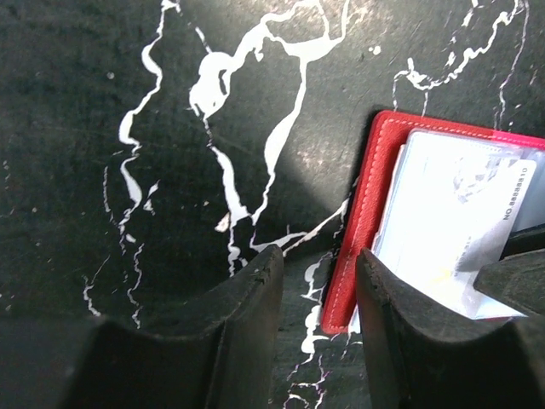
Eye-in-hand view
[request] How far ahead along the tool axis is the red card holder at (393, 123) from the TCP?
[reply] Approx. 1.2in
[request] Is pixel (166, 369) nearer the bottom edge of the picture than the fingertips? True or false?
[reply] True
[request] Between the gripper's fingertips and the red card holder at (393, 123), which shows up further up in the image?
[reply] The red card holder at (393, 123)
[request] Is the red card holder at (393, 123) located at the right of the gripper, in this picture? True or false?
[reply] True
